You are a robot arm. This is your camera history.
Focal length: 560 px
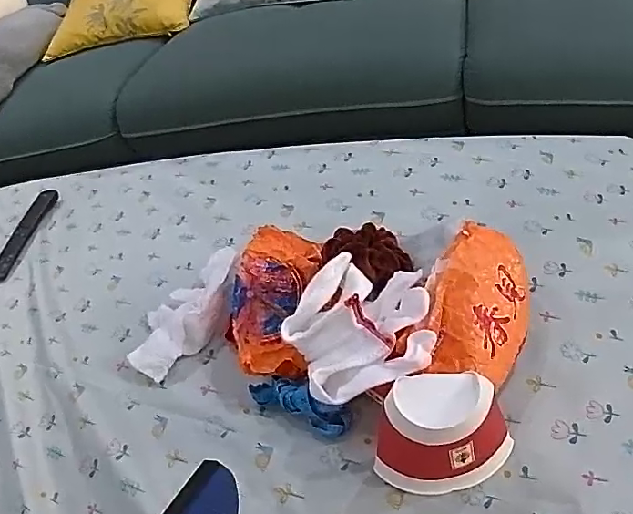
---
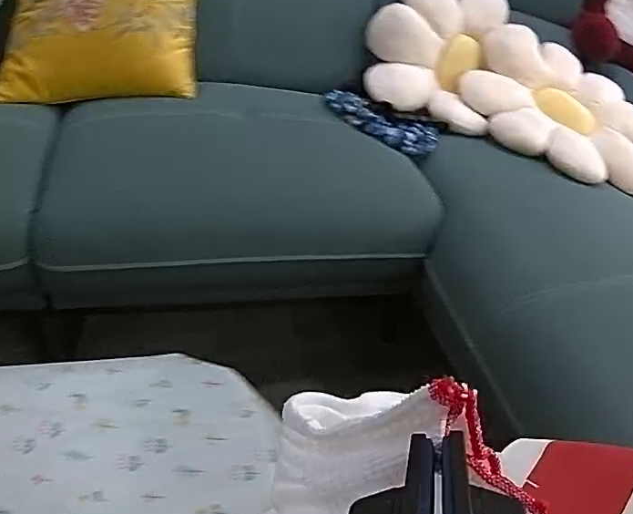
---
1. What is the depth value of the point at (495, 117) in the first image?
About 91.2 cm
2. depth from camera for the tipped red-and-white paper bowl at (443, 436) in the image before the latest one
About 27.8 cm
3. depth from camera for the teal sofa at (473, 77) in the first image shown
About 89.5 cm
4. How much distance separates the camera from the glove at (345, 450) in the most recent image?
About 14.6 cm
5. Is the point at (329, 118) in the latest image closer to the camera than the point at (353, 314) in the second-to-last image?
No
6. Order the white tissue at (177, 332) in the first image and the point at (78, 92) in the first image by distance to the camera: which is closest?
The white tissue at (177, 332) in the first image
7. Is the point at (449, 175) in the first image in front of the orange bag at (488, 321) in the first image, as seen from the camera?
No
